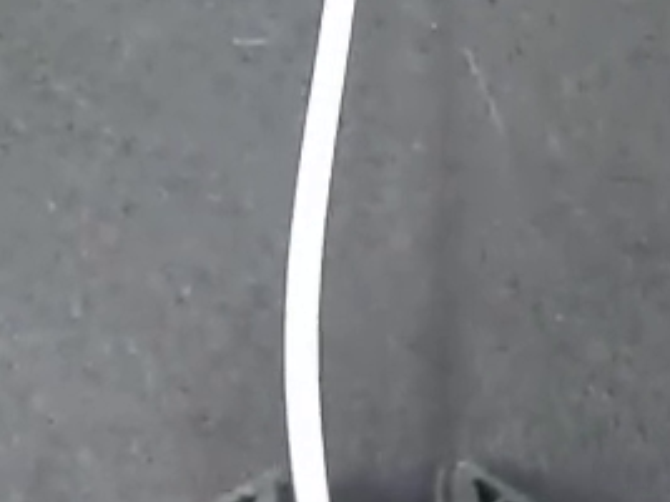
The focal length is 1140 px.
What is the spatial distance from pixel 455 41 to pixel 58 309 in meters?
0.057

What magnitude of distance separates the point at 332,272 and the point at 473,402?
0.022 meters

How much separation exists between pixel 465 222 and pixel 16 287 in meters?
0.054

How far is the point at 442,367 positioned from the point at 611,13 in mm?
47

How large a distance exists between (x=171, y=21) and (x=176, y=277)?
0.033m

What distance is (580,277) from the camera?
0.423ft

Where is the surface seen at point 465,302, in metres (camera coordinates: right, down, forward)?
(0.015, 0.006, 0.130)

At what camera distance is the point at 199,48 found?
143 millimetres

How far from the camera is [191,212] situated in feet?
0.447

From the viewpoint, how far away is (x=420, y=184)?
134 mm

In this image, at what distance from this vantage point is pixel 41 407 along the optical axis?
132 mm

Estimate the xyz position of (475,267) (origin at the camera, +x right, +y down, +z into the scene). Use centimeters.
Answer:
(1.6, 0.2, 13.1)

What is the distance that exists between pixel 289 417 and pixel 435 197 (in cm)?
3.1

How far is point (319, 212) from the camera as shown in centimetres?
13.5

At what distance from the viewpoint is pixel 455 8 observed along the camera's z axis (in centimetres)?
14.1

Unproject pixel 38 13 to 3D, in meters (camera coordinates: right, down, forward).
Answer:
(-0.037, -0.029, 0.147)

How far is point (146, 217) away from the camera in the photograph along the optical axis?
137 mm

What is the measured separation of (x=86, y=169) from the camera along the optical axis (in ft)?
0.458
